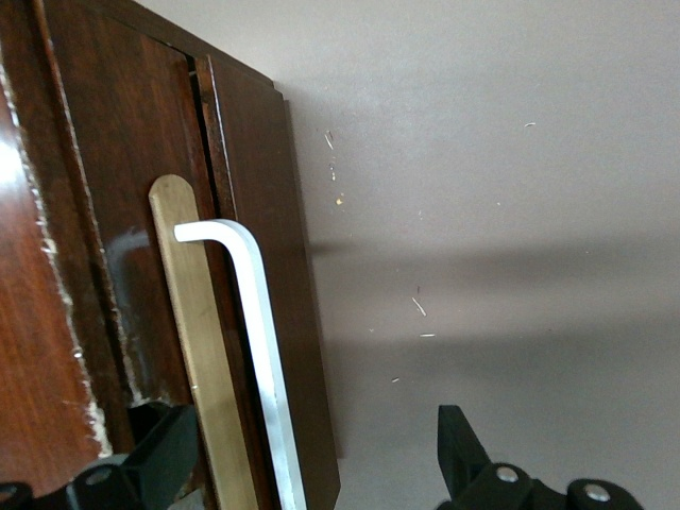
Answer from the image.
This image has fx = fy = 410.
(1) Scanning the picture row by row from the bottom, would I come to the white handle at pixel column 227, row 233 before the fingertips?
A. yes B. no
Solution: B. no
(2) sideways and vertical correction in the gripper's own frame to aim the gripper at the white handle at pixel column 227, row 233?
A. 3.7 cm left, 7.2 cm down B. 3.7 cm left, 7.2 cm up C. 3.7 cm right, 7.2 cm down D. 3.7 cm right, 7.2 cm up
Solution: B. 3.7 cm left, 7.2 cm up
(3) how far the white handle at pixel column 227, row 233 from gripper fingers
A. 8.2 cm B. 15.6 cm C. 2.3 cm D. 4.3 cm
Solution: A. 8.2 cm
